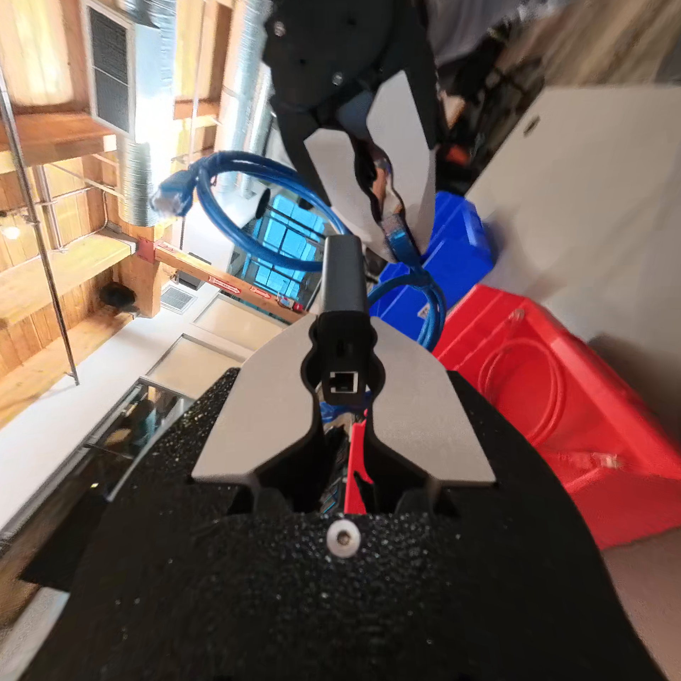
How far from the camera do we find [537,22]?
2.766 meters

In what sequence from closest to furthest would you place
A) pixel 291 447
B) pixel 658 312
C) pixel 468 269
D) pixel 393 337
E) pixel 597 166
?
pixel 291 447, pixel 393 337, pixel 658 312, pixel 597 166, pixel 468 269

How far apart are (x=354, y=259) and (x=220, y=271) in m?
4.209

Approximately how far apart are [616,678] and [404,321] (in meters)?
0.561

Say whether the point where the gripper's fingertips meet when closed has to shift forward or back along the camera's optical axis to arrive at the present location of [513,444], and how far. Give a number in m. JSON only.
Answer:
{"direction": "back", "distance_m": 0.073}

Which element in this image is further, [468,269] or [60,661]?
[468,269]

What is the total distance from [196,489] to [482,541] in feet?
0.184

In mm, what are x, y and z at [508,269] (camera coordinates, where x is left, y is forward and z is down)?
(-258, 440, -110)

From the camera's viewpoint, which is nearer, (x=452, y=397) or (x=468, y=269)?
(x=452, y=397)

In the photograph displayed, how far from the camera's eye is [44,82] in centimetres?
223.1

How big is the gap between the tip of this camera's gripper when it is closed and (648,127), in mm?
447

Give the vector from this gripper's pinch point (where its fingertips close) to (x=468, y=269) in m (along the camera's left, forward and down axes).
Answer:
(-0.214, 0.337, -0.110)

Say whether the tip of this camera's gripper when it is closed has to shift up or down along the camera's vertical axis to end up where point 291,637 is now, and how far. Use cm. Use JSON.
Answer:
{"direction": "down", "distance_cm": 5.0}

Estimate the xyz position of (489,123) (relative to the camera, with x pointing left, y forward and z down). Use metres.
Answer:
(-1.462, 2.801, -2.130)

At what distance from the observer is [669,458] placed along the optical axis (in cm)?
15.3

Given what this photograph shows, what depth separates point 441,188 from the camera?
1772 millimetres

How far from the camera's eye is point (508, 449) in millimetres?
69

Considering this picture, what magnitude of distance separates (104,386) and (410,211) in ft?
15.063

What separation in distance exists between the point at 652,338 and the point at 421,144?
0.243m

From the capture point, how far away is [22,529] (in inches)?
104.50

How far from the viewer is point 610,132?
0.369 meters

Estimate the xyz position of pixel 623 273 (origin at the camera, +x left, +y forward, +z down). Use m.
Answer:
(-0.271, 0.274, -0.064)

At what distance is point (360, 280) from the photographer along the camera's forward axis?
108 millimetres

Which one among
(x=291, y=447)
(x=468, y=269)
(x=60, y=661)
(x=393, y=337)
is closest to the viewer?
(x=60, y=661)

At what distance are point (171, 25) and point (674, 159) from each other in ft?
10.101

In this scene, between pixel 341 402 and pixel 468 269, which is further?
pixel 468 269

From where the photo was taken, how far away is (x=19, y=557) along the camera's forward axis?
259.8cm
